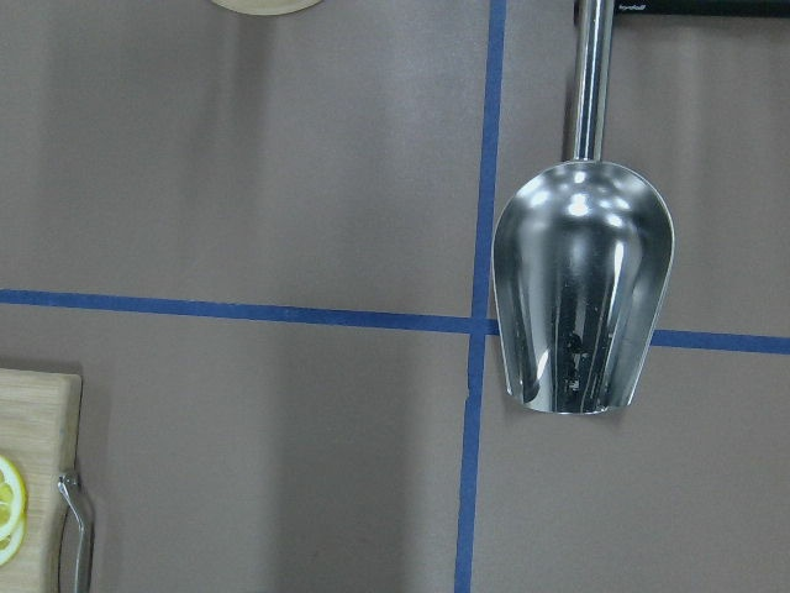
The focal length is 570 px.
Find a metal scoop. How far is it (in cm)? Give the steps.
Pixel: (585, 235)
Opposite edges: (517, 193), (672, 226)
Size in the image = √((672 - 517)² + (226 - 193)²) = 158 px
True size ≈ 8.3 cm
Depth = focal length × true size / size in the image = 570 × 8.3 / 158 = 29.9 cm
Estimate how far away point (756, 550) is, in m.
0.332
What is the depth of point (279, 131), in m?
0.375
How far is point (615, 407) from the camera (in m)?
0.321
